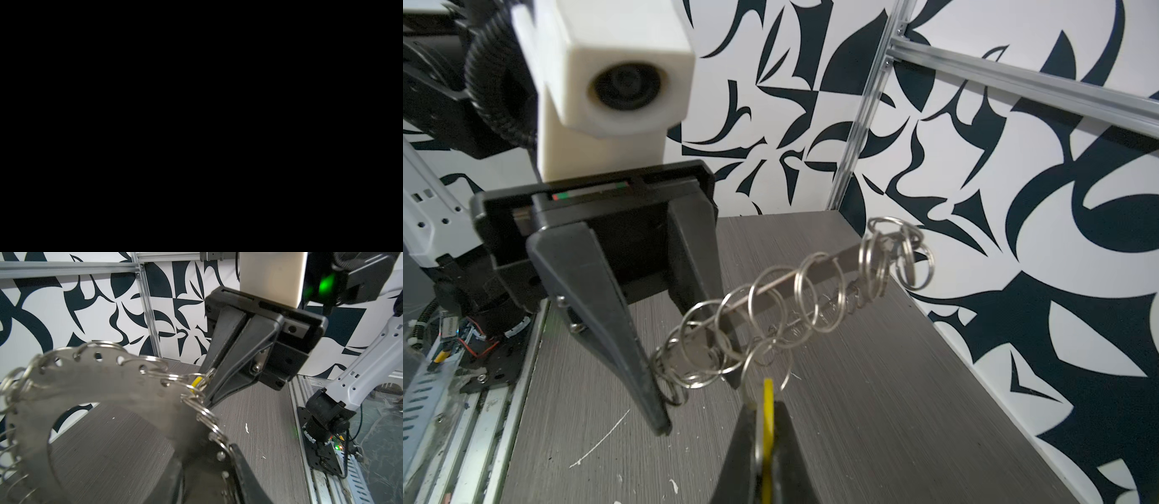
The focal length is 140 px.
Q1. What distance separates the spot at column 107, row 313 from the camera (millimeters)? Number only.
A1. 559

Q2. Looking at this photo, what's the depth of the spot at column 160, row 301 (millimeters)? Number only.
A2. 710

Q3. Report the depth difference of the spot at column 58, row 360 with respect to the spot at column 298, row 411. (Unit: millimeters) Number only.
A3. -427

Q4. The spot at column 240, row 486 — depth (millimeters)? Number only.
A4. 64

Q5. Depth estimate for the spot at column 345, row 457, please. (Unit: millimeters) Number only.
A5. 346

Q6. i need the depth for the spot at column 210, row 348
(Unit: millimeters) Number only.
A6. 106

